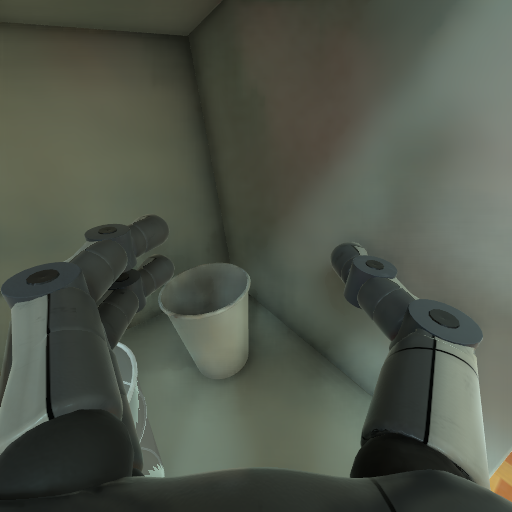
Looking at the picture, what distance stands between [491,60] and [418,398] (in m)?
0.110

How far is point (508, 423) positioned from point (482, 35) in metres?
0.166

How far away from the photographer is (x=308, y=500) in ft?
0.094

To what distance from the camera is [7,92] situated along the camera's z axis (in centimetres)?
17.8

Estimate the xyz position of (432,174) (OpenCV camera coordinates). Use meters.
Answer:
(0.078, -0.036, 0.106)

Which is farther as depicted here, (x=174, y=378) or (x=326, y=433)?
(x=174, y=378)

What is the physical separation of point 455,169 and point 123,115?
0.841ft

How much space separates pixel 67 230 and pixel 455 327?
0.942ft

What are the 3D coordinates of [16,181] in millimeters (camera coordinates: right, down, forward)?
(-196, -61, 196)

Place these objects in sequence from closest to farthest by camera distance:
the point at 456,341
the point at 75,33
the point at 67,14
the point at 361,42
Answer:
the point at 456,341 < the point at 361,42 < the point at 67,14 < the point at 75,33

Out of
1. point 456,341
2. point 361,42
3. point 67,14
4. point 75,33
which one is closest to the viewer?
point 456,341

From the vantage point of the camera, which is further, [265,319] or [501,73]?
[265,319]

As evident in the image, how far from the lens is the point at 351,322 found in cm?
18.2

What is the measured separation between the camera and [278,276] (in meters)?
0.247

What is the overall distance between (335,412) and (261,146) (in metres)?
0.217

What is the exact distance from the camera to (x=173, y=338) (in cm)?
27.0

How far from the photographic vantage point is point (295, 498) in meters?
0.029

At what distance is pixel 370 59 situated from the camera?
4.33 inches

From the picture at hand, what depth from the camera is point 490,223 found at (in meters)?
0.096

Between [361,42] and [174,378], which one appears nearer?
[361,42]

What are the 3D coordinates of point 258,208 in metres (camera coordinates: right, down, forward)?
(0.002, -0.046, 0.233)

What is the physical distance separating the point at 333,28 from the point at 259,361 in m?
0.244

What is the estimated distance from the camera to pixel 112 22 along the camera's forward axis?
18.5 centimetres
